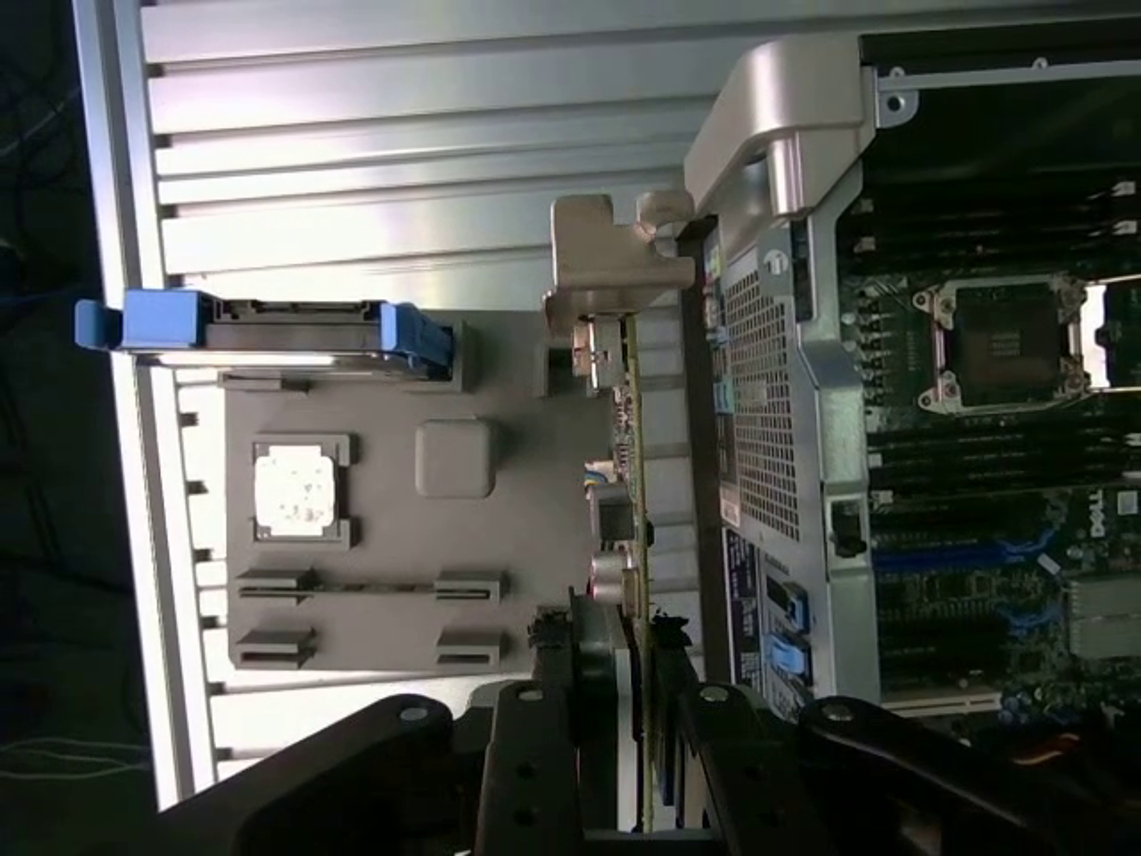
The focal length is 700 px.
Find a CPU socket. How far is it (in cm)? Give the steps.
Pixel: (1004, 330)
Opposite edges: (933, 349), (1081, 341)
Size in pixels = √((1081 - 933)² + (349 - 341)²) = 148 px
True size ≈ 8.3 cm
Depth = focal length · true size / size in pixels = 700 · 8.3 / 148 = 39.3 cm
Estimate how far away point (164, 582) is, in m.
0.411
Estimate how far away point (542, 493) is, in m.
0.405
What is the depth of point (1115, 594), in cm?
39.2
